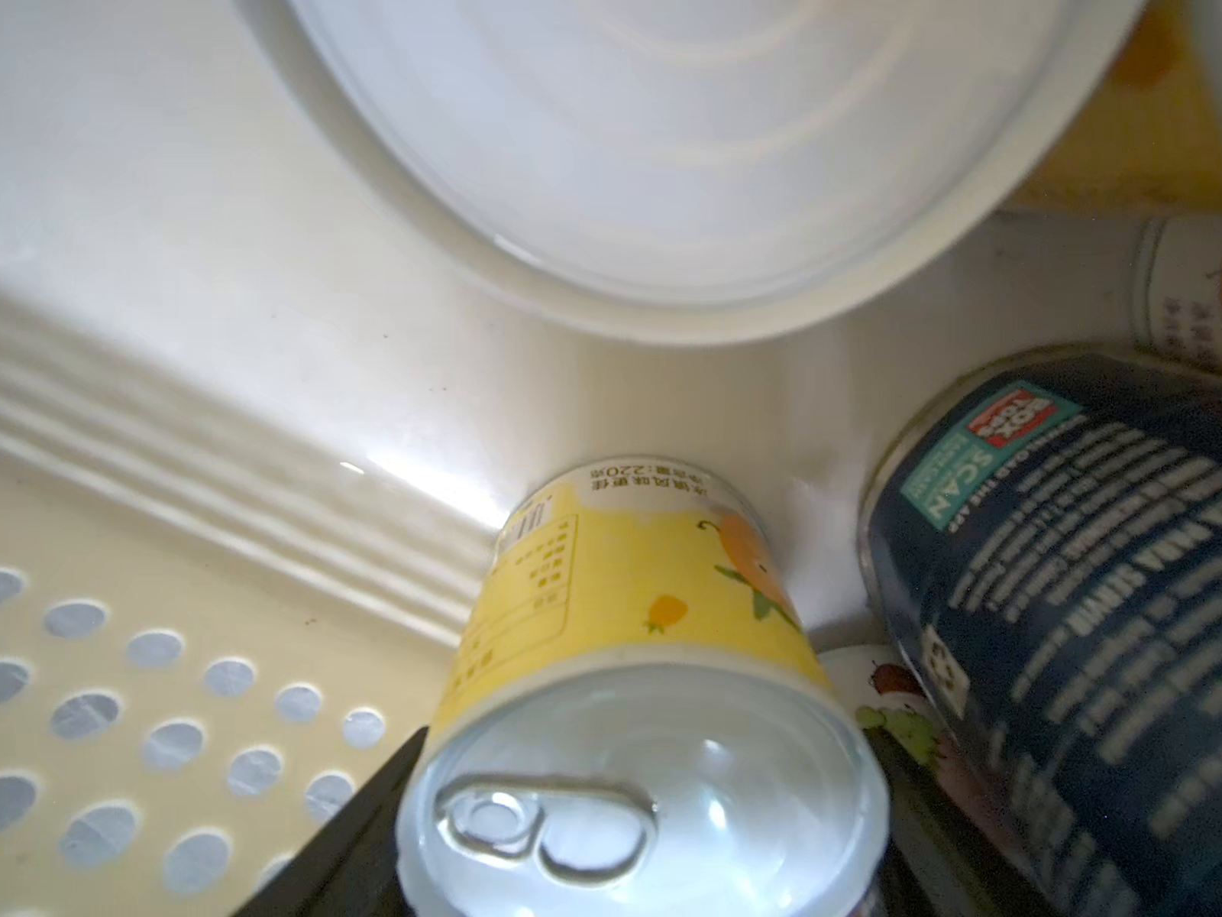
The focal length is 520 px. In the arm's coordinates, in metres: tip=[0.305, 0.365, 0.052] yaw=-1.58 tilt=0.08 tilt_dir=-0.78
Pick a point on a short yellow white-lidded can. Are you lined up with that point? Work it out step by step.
Short yellow white-lidded can: pixel (632, 604)
Spot straight below the gripper: (643, 755)
Offset right in the picture ≈ -0.002 m
Offset up in the picture ≈ 0.036 m
Picture right, in the arm's axes = (cos(yaw), sin(yaw)) = (cos(-1.58), sin(-1.58)) = (-0.009, -1.000)
Picture up, in the arm's axes = (-sin(yaw), cos(yaw)) = (1.000, -0.009)
Move = offset right × picture right + offset up × picture up = -0.002 × (-0.009, -1.000) + 0.036 × (1.000, -0.009) = (0.036, 0.002) m
Target = tip + move = (0.305, 0.365) + (0.036, 0.002) = (0.341, 0.367) m
Length of the move = √(0.036² + 0.002²) = 0.036 m
Lined up (within 0.02 m)? 0.036 ≥ 0.02, so no
